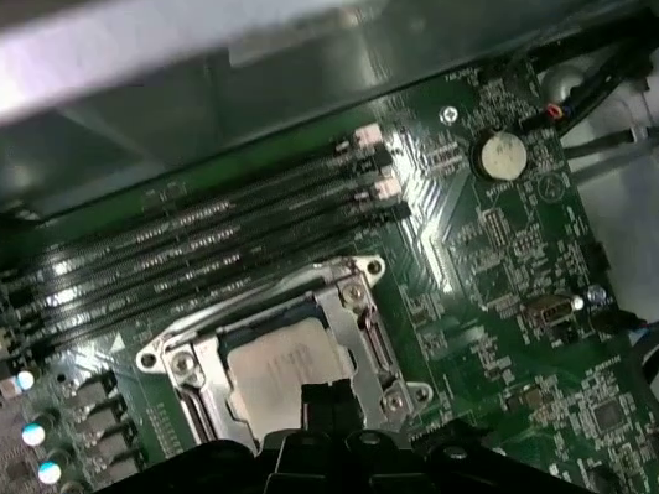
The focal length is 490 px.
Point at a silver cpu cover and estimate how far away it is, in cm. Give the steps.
Location: (237, 359)
Edge pixels: (185, 409), (386, 336)
Span in the image = √((386 - 185)² + (409 - 336)²) = 214 px
Physical span ≈ 8.2 cm
Distance = focal length × physical span / span in the image = 490 × 8.2 / 214 = 18.8 cm
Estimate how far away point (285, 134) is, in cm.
19.2
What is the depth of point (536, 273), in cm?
20.8
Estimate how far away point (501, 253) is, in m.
0.206
